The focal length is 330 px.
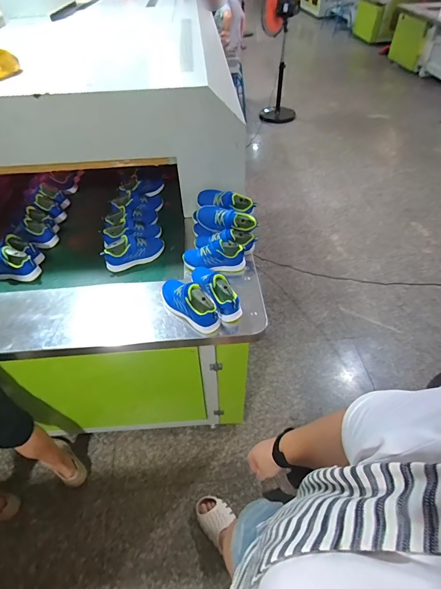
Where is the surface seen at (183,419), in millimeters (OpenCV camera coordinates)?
(-159, 530, 1405)

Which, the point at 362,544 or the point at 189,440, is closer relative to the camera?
the point at 362,544

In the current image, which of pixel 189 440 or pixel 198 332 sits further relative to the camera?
pixel 189 440

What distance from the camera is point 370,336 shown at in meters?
1.81

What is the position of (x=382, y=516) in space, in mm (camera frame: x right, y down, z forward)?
(99, 134, 202)

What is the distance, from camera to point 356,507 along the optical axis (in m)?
0.22

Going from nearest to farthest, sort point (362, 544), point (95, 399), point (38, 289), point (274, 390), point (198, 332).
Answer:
point (362, 544) → point (198, 332) → point (38, 289) → point (95, 399) → point (274, 390)

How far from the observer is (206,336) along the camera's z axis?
3.209ft

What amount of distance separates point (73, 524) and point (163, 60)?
1921mm

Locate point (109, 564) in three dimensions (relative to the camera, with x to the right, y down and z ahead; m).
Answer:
(-0.405, 0.979, 1.208)

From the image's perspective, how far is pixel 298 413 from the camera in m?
1.56

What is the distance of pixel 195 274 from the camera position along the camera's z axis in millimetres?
1091

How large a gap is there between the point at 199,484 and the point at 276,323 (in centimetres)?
97.4

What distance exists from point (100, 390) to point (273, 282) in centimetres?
121.2

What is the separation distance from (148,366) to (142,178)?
0.86 meters

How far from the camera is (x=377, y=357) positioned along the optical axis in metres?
1.72

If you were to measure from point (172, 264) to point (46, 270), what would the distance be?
0.46 metres

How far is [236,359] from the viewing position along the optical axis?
1.37 metres

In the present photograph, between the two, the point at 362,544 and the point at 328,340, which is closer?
the point at 362,544

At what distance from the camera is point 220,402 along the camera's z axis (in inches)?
54.30

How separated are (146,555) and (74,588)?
0.26m

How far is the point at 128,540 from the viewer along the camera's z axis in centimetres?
125.0

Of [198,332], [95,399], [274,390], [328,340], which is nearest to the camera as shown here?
[198,332]
